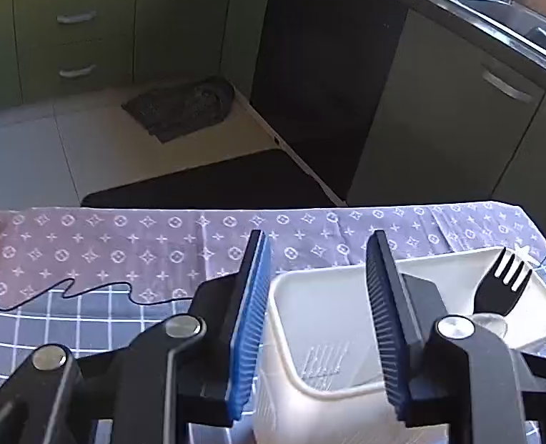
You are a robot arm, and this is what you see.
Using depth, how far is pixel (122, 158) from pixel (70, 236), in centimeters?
Around 121.6 centimeters.
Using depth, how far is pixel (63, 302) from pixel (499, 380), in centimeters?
Around 34.0 centimeters.
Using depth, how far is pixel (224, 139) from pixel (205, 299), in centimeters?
Around 162.5 centimeters.
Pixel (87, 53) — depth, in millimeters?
Somewhere near 1487 millimeters.
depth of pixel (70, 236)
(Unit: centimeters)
Roughly 37.6 centimeters from the viewpoint.
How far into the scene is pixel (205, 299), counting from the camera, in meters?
That's 0.098 meters.
